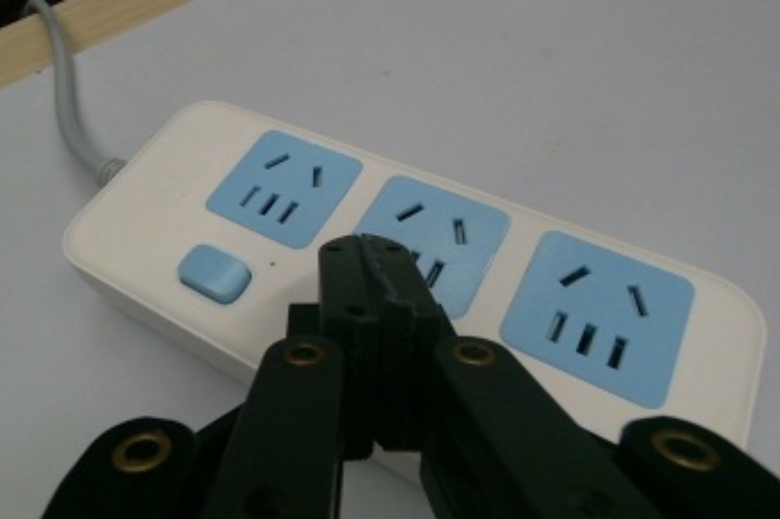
Looking from the camera, where would a wedge on the power strip stop it from drifting sideways into the blue button located at (216, 273), left or right?

Left.

For someone standing across from the camera and looking straight back at it, is the power strip to the left or right of the blue button located at (216, 273)?

Left.

